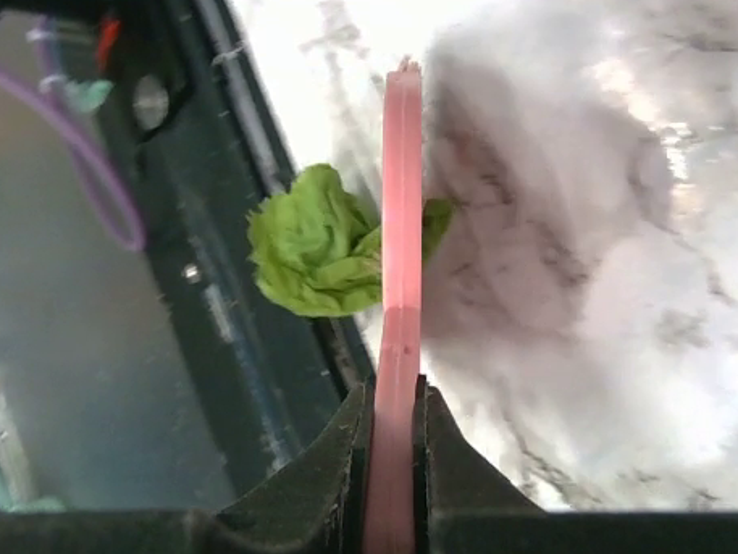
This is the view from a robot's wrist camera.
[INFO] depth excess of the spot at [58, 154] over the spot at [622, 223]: 0.28m
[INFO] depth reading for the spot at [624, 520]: 0.04m
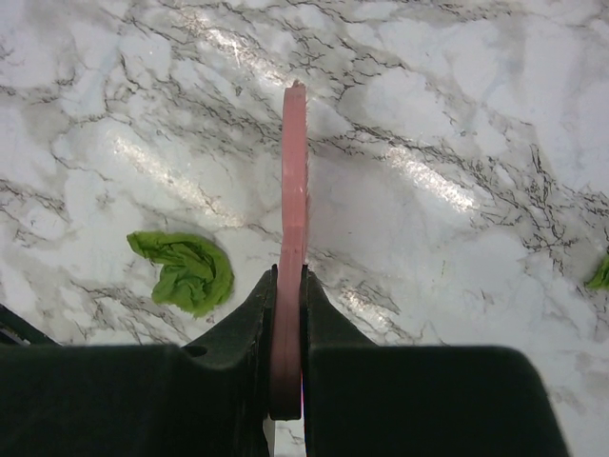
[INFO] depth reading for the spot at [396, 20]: 0.25m
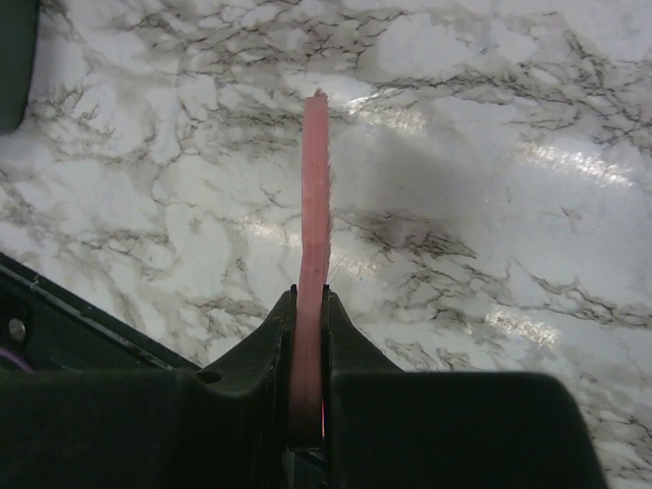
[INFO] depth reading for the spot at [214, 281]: 0.38m
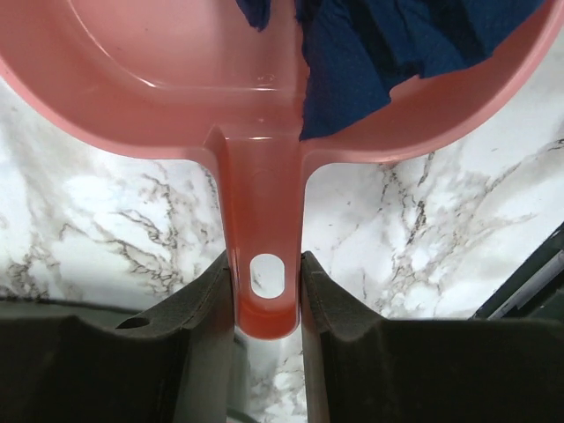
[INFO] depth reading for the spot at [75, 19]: 0.10m
